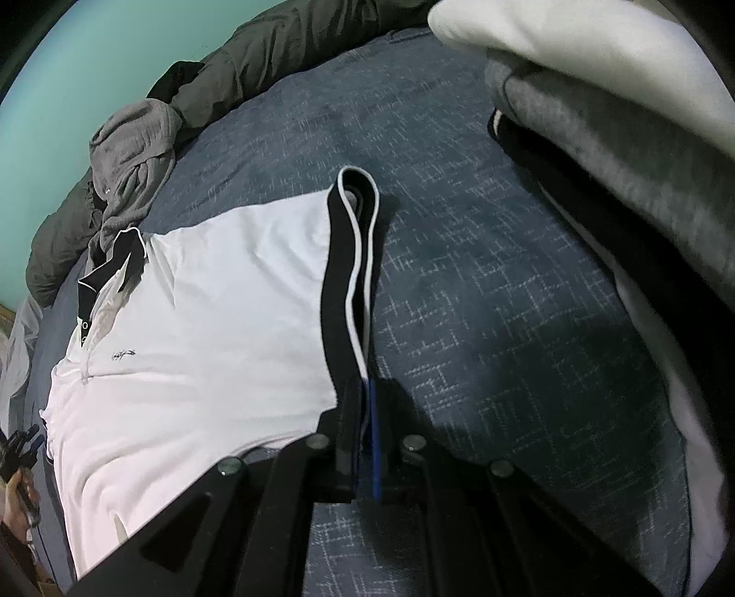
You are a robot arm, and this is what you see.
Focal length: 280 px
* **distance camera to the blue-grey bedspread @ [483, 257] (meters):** 0.122
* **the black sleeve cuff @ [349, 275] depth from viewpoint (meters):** 0.133
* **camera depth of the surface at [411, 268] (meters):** 0.134
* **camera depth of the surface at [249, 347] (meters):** 0.143
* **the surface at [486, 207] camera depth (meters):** 0.135
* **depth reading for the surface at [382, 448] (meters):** 0.079
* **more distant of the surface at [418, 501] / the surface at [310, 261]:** surface at [310, 261]
